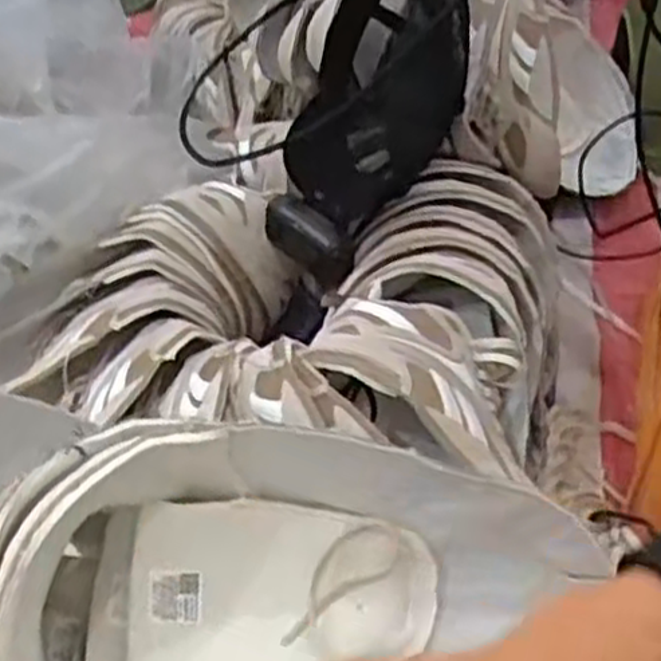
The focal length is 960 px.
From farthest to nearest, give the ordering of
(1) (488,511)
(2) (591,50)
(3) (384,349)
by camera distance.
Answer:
(2) (591,50) → (3) (384,349) → (1) (488,511)

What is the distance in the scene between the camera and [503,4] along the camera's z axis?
2.861 feet

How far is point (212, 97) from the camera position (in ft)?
3.680

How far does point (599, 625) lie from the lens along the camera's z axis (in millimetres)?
301

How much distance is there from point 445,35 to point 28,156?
1.183ft

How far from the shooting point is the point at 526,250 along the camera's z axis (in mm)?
829

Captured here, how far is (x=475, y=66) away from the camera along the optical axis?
34.89 inches

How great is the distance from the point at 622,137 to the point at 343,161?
35.8cm

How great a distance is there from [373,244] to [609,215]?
0.344 meters

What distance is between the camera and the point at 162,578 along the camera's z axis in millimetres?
465

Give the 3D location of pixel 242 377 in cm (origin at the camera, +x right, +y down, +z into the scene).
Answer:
(-6.7, 3.6, 73.9)

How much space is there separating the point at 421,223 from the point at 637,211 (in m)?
0.343

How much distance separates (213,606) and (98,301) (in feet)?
1.422

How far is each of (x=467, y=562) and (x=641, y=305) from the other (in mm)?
609

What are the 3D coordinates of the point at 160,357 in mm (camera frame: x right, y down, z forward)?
(-134, 21, 772)

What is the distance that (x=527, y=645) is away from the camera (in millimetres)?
308

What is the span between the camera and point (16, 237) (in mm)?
850

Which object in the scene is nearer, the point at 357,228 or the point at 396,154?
the point at 357,228

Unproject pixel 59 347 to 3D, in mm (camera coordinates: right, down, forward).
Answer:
(-221, 14, 801)

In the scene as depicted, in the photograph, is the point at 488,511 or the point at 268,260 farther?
the point at 268,260

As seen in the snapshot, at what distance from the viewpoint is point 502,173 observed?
35.08 inches

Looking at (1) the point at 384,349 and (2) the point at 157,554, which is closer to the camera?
(2) the point at 157,554

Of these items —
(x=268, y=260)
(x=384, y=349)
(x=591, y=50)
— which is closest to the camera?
(x=384, y=349)
